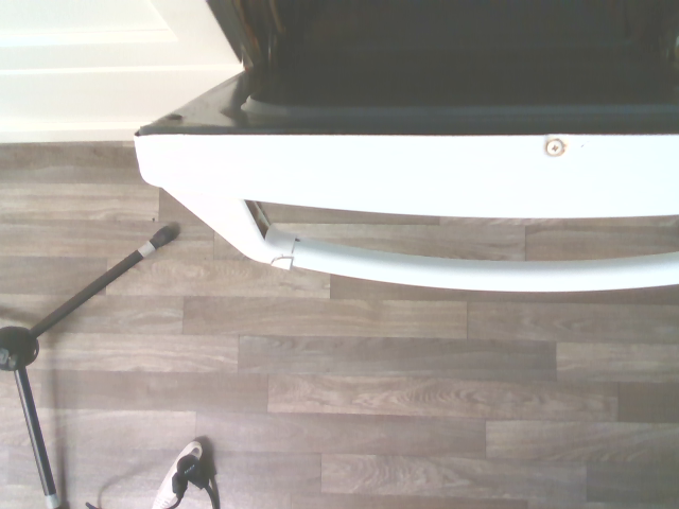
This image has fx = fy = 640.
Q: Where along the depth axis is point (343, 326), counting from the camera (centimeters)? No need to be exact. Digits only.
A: 103
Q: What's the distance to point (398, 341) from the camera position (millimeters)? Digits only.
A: 1026
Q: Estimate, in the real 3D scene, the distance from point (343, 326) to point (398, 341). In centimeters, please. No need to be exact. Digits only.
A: 9
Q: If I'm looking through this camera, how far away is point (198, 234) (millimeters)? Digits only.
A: 1059
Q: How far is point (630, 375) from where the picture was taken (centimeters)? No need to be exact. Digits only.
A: 100
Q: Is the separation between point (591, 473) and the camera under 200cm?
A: Yep.
